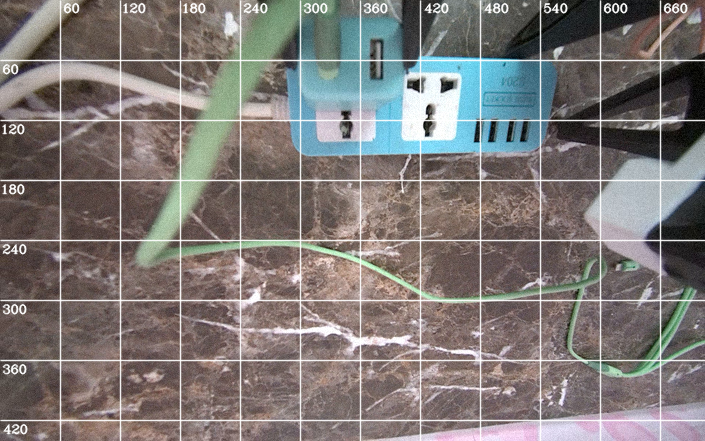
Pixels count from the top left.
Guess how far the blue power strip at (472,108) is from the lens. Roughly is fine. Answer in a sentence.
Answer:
In this image, the depth of the blue power strip at (472,108) is roughly 146 mm.
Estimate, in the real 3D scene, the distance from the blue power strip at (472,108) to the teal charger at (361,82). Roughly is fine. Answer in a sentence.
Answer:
The real-world distance between the blue power strip at (472,108) and the teal charger at (361,82) is approximately 88 mm.
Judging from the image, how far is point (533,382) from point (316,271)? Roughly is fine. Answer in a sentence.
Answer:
The distance of point (533,382) from point (316,271) is about 270 mm.
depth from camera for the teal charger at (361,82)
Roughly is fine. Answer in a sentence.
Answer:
From the lens, the teal charger at (361,82) is about 90 mm away.
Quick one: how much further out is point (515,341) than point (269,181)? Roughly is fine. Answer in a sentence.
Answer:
From the viewpoint, point (515,341) is farther than point (269,181) by approximately 75 mm.
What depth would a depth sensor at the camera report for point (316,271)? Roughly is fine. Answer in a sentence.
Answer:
Measured from the camera, point (316,271) is 198 mm away.
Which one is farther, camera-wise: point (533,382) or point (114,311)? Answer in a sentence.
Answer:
Of point (533,382) and point (114,311), the camera is farther from point (533,382).
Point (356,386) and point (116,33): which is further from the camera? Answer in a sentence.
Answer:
Of point (356,386) and point (116,33), the more remote from the camera is point (356,386).
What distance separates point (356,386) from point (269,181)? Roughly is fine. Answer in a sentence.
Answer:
Between point (356,386) and point (269,181), the distance is 197 mm.
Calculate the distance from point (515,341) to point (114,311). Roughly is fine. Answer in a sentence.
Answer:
Between point (515,341) and point (114,311), the distance is 354 mm.
